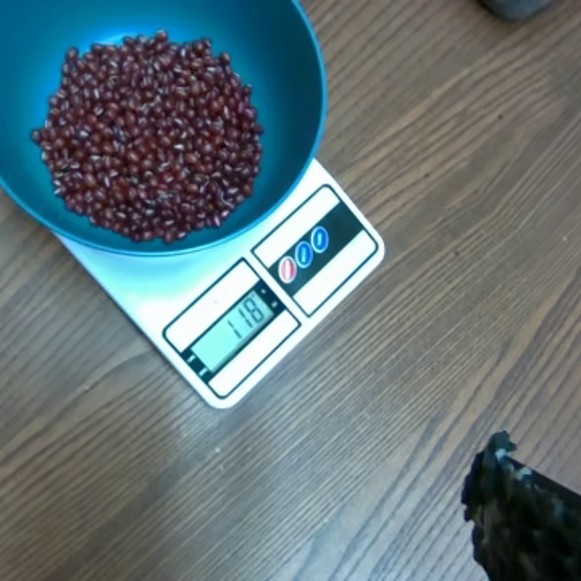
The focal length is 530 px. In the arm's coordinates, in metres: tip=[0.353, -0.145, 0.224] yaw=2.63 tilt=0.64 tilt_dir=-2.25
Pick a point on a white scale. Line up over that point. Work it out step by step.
White scale: at (228, 304)
Spot straight below the gripper: (180, 411)
Error right in the picture ≈ 0.026 m
Error up in the picture ≈ 0.065 m
Picture right, in the arm's axes = (cos(yaw), sin(yaw)) = (cos(2.63), sin(2.63)) = (-0.872, 0.490)
Picture up, in the arm's axes = (-sin(yaw), cos(yaw)) = (-0.490, -0.872)
Move = error right · picture right + error up · picture up = 0.026 · (-0.872, 0.490) + 0.065 · (-0.490, -0.872) = (-0.055, -0.044) m
New position = tip + move = (0.353, -0.145) + (-0.055, -0.044) = (0.298, -0.189) m
Length of the move = √((-0.055)² + (-0.044)²) = 0.070 m
Lined up before moving (within 0.02 m)? 0.070 ≥ 0.02, so no
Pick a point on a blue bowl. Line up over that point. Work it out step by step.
Blue bowl: at (23, 34)
Spot straight below the gripper: (180, 411)
Error right in the picture ≈ -0.087 m
Error up in the picture ≈ 0.191 m
Picture right, in the arm's axes = (cos(yaw), sin(yaw)) = (cos(2.63), sin(2.63)) = (-0.872, 0.490)
Picture up, in the arm's axes = (-sin(yaw), cos(yaw)) = (-0.490, -0.872)
Move = error right · picture right + error up · picture up = -0.087 · (-0.872, 0.490) + 0.191 · (-0.490, -0.872) = (-0.018, -0.209) m
New position = tip + move = (0.353, -0.145) + (-0.018, -0.209) = (0.335, -0.354) m
Length of the move = √((-0.018)² + (-0.209)²) = 0.210 m
Lined up before moving (within 0.02 m)? 0.210 ≥ 0.02, so no
